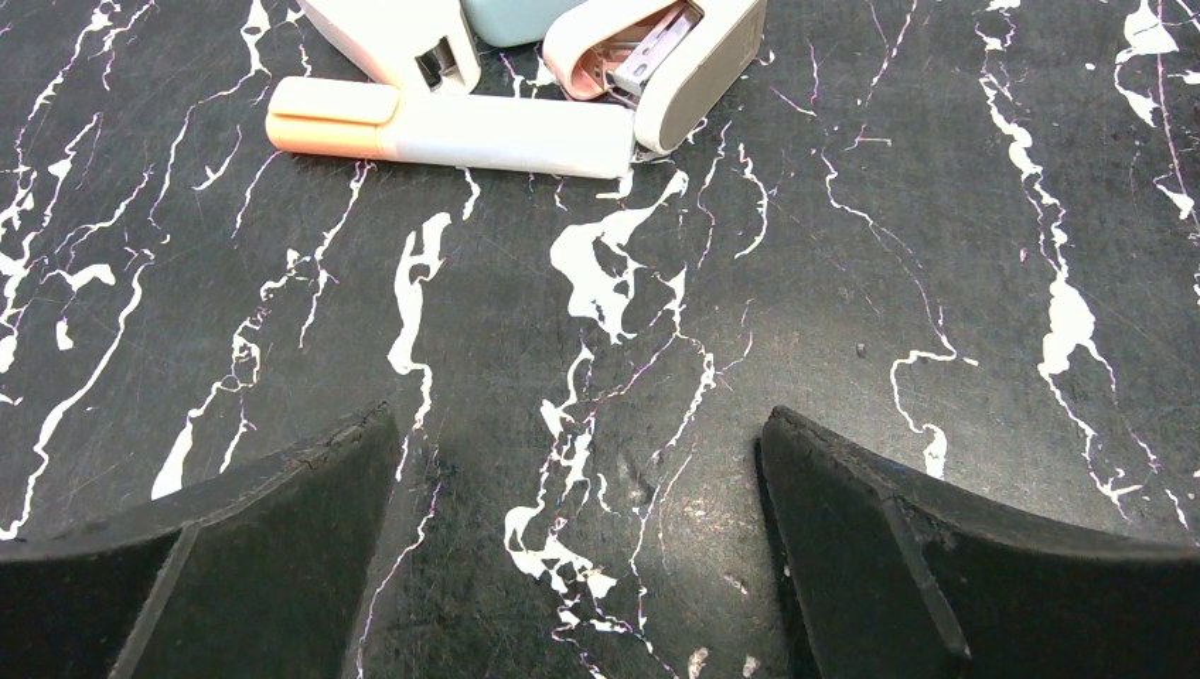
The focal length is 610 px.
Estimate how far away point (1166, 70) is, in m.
0.18
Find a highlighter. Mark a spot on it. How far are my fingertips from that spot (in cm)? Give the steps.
Where the fingertips would meet: pixel (578, 418), depth ≈ 14.9 cm
Highlighter: pixel (343, 119), depth ≈ 18.5 cm
Forward = object depth - fingertip depth = 18.5 - 14.9 = 3.6 cm
Right of the fingertips ≈ -7.3 cm
Down from the fingertips ≈ -8.7 cm
Distance = √(forward² + right² + down²) = √(3.6² + (-7.3)² + (-8.7)²) = 11.9 cm
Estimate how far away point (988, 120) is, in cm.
18.3
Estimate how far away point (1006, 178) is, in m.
0.17
